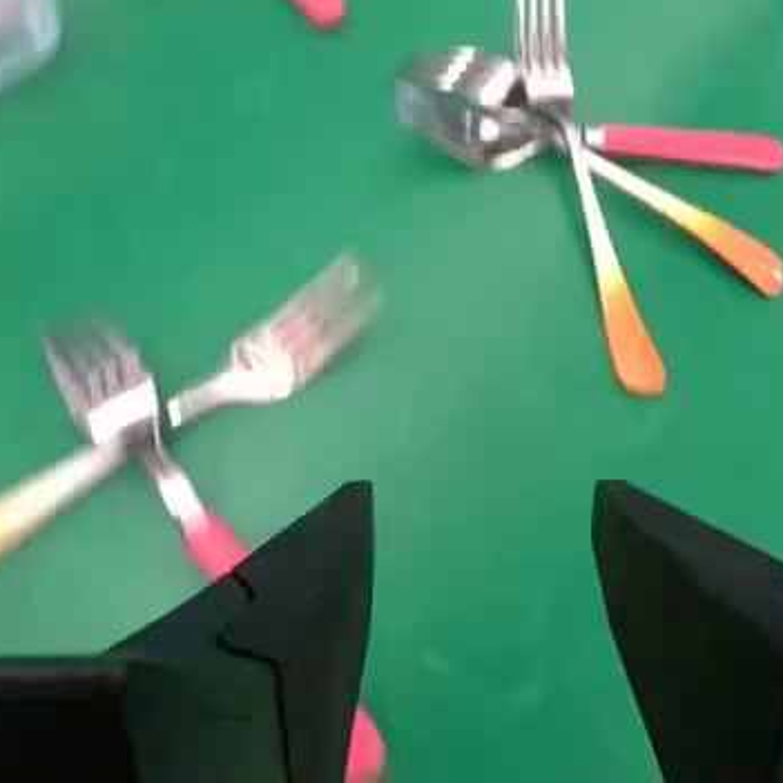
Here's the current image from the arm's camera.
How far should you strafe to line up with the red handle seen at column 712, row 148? 13.0 cm right
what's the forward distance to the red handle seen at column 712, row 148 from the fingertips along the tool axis Approx. 26.9 cm
